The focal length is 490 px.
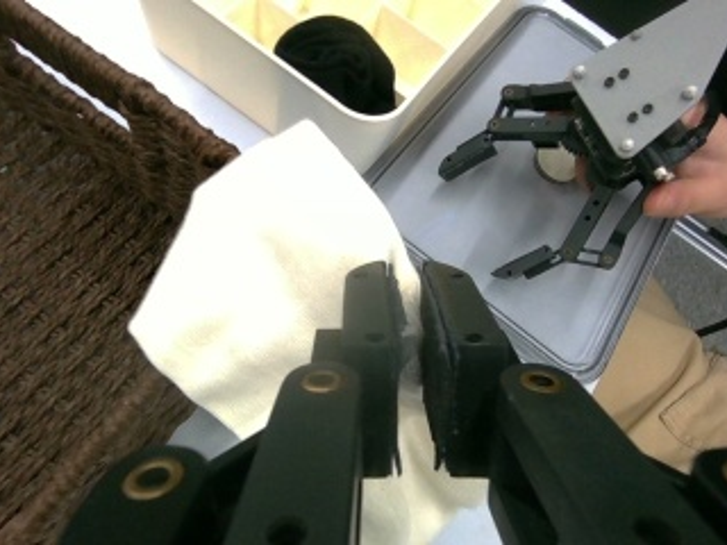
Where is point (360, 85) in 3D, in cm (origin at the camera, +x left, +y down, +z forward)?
(0.2, -10.5, 27.7)

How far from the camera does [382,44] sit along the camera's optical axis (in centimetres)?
35.5

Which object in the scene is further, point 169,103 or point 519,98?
point 519,98

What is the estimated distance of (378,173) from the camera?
34.0 centimetres

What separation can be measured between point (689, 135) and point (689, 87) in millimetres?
34

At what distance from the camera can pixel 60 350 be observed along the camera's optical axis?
25.4cm

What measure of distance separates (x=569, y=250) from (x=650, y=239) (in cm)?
12.5

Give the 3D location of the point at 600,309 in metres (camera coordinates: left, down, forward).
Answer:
(-0.165, 0.026, 0.345)

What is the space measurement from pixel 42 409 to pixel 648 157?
33.9 cm

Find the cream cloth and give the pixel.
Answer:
[262, 262]

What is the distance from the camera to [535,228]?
35.8 cm

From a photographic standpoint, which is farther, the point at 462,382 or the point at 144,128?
the point at 144,128

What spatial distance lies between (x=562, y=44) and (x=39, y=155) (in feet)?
1.37

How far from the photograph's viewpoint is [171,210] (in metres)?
0.28

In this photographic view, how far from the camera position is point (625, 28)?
45.9cm

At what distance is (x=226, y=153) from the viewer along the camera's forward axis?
18.7 cm

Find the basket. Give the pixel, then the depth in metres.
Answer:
(12, 228), 0.271 metres

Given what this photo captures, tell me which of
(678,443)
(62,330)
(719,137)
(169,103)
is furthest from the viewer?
(678,443)

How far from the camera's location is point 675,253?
50.82 inches
